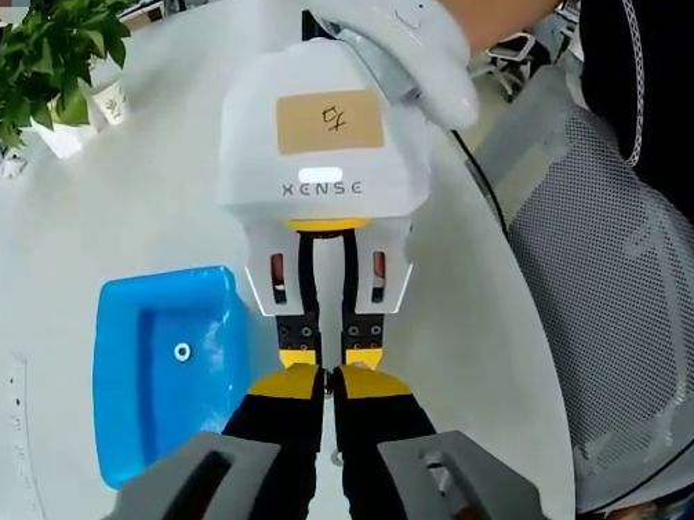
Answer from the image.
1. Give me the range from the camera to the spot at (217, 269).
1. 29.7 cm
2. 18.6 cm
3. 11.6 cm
2. 18.6 cm
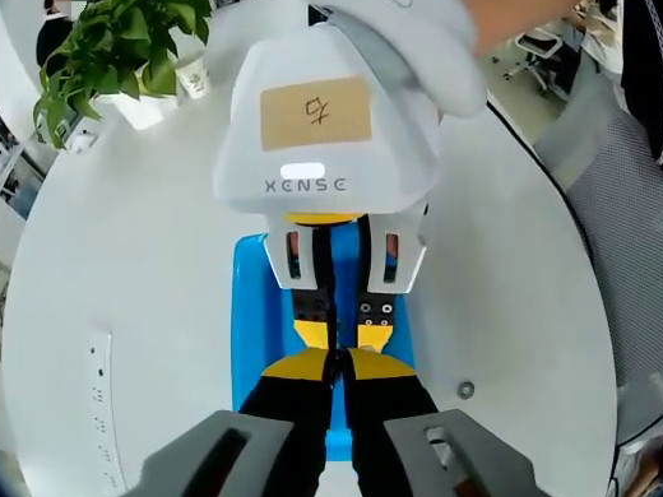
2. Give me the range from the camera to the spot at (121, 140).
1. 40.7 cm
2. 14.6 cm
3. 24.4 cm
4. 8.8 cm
1. 40.7 cm
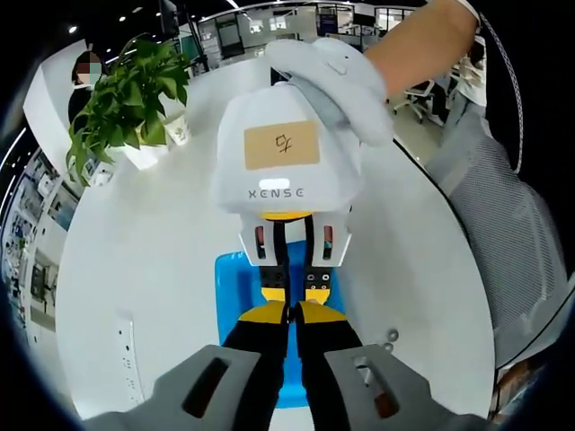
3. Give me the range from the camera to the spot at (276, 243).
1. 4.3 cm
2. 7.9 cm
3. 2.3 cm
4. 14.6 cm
4. 14.6 cm
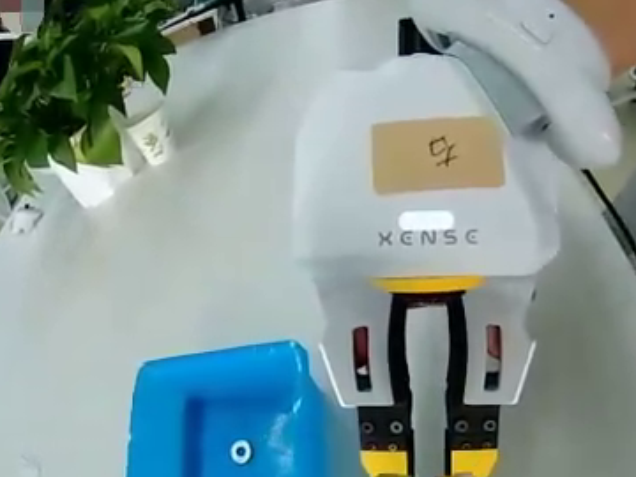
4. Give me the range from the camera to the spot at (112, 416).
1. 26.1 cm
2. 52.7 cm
1. 26.1 cm
